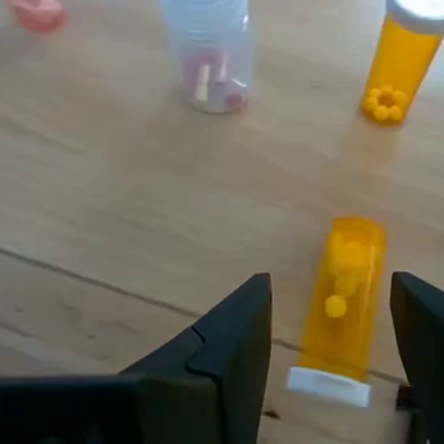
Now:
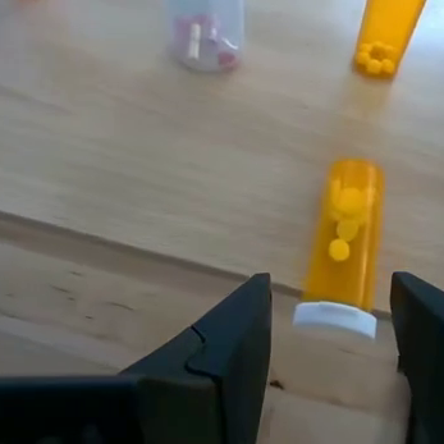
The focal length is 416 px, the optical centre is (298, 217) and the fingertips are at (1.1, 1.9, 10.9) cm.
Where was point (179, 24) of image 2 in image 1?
[188, 65]
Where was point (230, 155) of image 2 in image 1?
[233, 201]
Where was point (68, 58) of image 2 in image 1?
[78, 94]
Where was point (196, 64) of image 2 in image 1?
[204, 106]
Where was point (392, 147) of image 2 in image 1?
[396, 200]
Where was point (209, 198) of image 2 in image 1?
[210, 246]
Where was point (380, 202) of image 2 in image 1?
[381, 259]
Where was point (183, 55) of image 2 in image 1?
[191, 97]
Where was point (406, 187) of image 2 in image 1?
[408, 241]
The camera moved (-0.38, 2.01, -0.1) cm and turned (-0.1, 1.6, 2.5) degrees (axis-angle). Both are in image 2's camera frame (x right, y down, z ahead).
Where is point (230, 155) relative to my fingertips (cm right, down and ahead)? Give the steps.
Same point in image 1: (233, 201)
Lens distortion: small
Without the rotation = (233, 201) rotated by (0.1, -1.6, -2.5) degrees = (220, 203)
Shift in y = 203 - 155 = 48 px
Pixels from centre = 203 - 217 = -14 px
Depth = (focal length × move down - pixels from centre × move ahead) / shift = (416 × 2.01 - (-14) × (-0.1)) / 48 = (836.16 - 1.4) / 48 = 834.76 / 48 = 17.4 cm
Right of the camera = (x - centre x) × depth / focal length = (230 - 298) × 17.4 / 416 = -2.8 cm
Down from the camera = (y - centre y) × depth / focal length = (155 - 217) × 17.4 / 416 = -2.6 cm
From the fingertips = (right, down, depth) - fingertips = (-2.8, -2.6, 17.4) - (1.1, 1.9, 10.9) = (-3.9, -4.5, 6.5) cm
Would closing now pinch that exact spot? no
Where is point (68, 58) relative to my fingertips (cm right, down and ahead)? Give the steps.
Same point in image 1: (78, 94)
Lens distortion: small
Without the rotation = (78, 94) rotated by (0.1, -1.6, -2.5) degrees = (57, 101)
Shift in y = 101 - 58 = 43 px
Pixels from centre = 101 - 217 = -116 px
Depth = (focal length × move down - pixels from centre × move ahead) / shift = (416 × 2.01 - (-116) × (-0.1)) / 43 = (836.16 - 11.6) / 43 = 824.56 / 43 = 19.2 cm
Right of the camera ≈ -10.8 cm
Down from the camera ≈ -7.5 cm
From the fingertips = (right, down, depth) - fingertips = (-10.8, -7.5, 19.2) - (1.1, 1.9, 10.9) = (-11.9, -9.4, 8.3) cm
Would closing now pinch that exact spot? no
